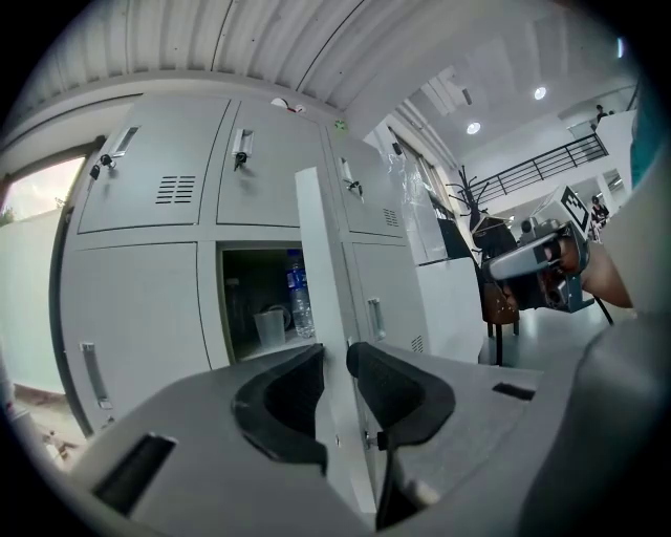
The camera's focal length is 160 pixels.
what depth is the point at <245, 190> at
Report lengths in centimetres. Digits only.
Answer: 26.7
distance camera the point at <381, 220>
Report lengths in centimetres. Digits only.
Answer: 48.7
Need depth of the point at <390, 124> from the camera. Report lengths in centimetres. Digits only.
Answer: 292.9
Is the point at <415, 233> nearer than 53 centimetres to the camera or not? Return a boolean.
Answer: false
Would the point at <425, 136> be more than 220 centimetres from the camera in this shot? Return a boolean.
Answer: true
